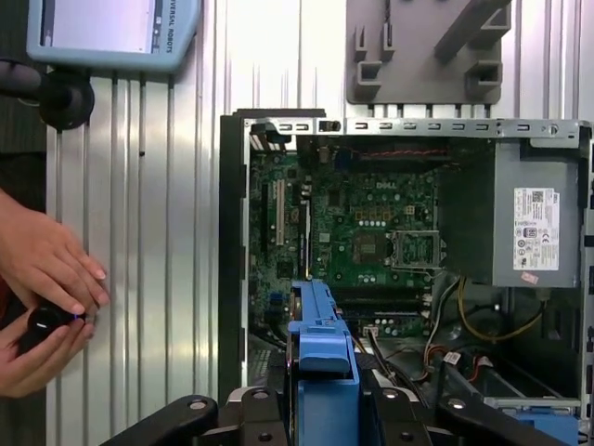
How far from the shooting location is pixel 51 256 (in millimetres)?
476

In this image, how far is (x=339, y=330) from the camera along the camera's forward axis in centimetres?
15.3

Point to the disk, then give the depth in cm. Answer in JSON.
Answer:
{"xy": [319, 373], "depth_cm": 13.5}

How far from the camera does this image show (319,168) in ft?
1.62

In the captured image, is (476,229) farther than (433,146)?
Yes

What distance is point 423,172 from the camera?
43.8 cm

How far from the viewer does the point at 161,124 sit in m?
0.52

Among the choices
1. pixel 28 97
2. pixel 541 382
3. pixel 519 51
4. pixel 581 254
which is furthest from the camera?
pixel 519 51

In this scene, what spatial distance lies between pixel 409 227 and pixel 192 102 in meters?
0.35

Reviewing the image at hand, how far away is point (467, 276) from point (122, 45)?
52.2 centimetres

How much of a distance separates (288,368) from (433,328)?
398mm

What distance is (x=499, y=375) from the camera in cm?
41.1

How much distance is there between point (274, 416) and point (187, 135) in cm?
47.7

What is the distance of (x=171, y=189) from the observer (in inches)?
20.47

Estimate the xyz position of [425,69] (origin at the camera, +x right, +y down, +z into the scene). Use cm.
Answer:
(17.8, -21.7, 49.8)

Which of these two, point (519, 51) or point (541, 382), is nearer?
point (541, 382)

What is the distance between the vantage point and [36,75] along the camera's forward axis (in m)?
0.45

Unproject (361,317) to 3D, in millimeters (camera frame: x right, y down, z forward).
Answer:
(87, 117, 483)
